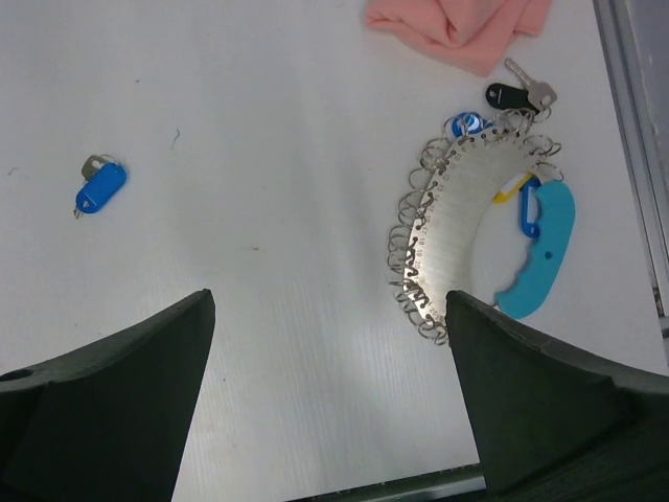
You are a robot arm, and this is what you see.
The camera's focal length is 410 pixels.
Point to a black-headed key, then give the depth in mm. (511, 96), 333 mm
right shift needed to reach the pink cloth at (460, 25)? Yes
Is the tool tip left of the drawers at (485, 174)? Not in frame
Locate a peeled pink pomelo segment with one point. Not in view
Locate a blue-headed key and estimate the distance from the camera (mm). (100, 187), 325 mm
